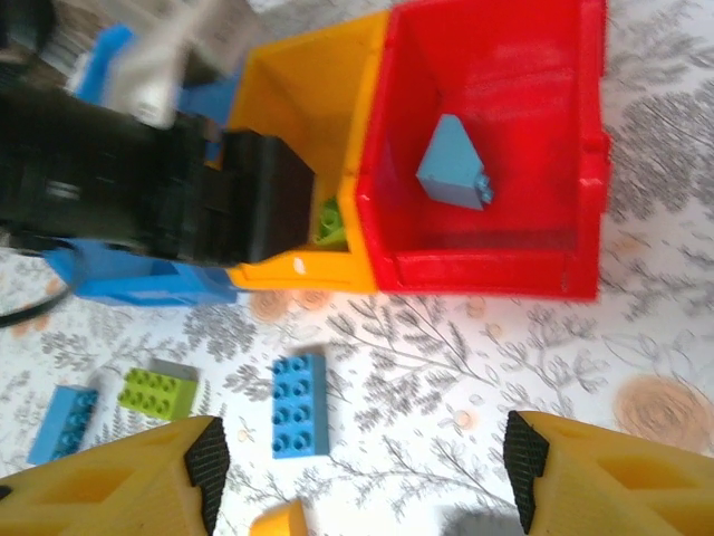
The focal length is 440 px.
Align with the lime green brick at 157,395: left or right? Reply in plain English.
In this image, the lime green brick at 157,395 sits on the gripper's left.

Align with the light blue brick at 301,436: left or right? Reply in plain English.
In this image, the light blue brick at 301,436 sits on the gripper's left.

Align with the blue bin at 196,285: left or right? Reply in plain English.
In this image, the blue bin at 196,285 sits on the gripper's left.

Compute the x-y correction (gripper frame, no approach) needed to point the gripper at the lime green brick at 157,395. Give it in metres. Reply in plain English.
The sideways and vertical offset from the gripper's axis to the lime green brick at 157,395 is 0.157 metres left and 0.161 metres down.

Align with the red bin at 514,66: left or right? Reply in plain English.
In this image, the red bin at 514,66 sits on the gripper's right.

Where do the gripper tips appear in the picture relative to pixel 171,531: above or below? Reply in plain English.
In the picture, the gripper tips are above pixel 171,531.

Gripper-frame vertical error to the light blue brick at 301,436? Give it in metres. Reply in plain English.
The up/down offset of the light blue brick at 301,436 from the tool axis, in the tool frame, is 0.135 metres down.

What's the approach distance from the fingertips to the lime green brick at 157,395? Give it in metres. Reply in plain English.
In the gripper's forward direction, the gap from the tips to the lime green brick at 157,395 measures 0.195 metres.

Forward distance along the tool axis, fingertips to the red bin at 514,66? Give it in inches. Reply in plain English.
In the pointing direction, the distance still to close between the jaws and the red bin at 514,66 is 10.0 inches.

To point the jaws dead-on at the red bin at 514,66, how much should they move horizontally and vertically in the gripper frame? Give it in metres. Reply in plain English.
To center the red bin at 514,66 on the tool axis, the gripper moves 0.106 metres right and 0.071 metres up.

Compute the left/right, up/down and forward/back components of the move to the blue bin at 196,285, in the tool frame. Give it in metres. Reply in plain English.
The hand-frame displacement from the fingertips to the blue bin at 196,285 is 0.113 metres left, 0.066 metres down and 0.199 metres forward.

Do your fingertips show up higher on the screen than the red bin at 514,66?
No.

